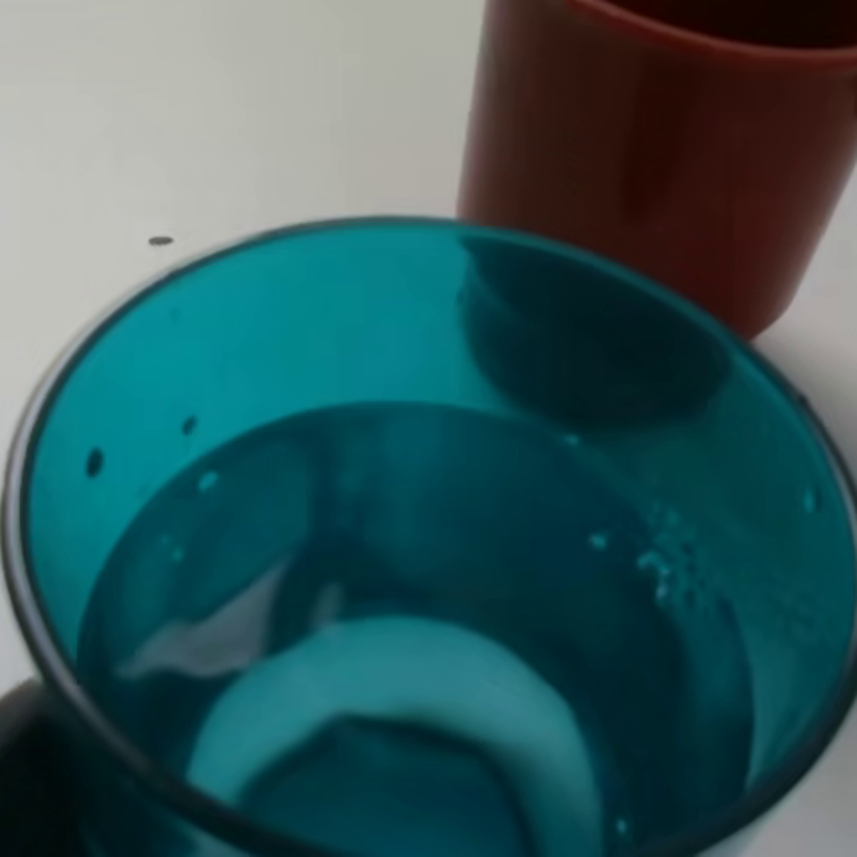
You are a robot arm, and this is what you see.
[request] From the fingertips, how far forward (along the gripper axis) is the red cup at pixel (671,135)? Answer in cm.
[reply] About 8.9 cm
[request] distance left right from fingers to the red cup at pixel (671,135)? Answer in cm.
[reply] 3.2 cm to the right
